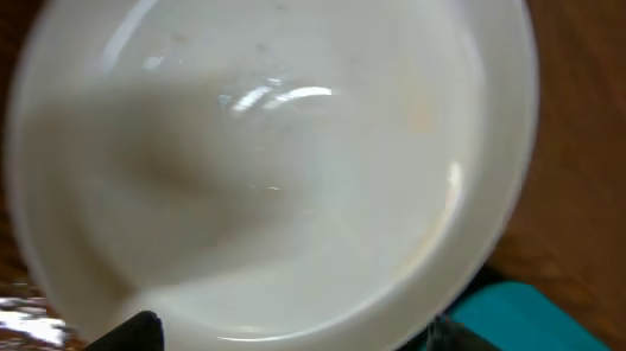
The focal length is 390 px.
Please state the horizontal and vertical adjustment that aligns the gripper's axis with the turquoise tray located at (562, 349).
I'd say 8.0 in to the right and 6.3 in down.
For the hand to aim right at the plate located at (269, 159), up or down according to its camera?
Move up in the image.
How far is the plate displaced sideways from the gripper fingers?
Roughly 0.4 in to the left for the plate.
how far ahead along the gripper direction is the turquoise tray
I'd say 5.4 in.
